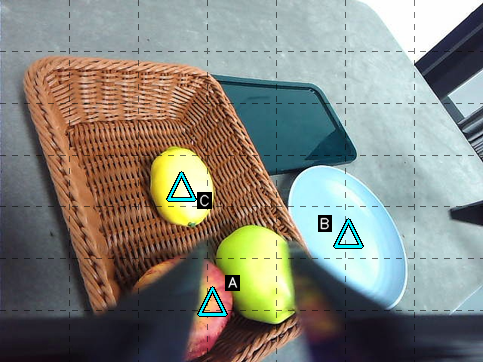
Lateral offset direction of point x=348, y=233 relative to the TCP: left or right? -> Right!
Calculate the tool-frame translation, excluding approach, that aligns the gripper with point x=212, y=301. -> 25 mm left and 94 mm down should do it.
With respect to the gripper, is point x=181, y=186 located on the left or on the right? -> Looks like left.
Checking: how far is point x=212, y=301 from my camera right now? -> Approximately 244 mm.
